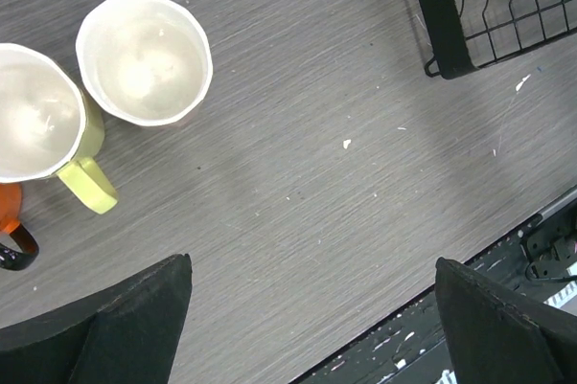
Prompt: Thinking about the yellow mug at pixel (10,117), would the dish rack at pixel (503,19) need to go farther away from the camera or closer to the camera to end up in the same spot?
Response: closer

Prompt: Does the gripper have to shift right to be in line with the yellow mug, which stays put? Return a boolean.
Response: false

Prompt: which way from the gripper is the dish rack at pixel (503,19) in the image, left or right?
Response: right

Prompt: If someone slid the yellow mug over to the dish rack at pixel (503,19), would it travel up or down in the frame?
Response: up

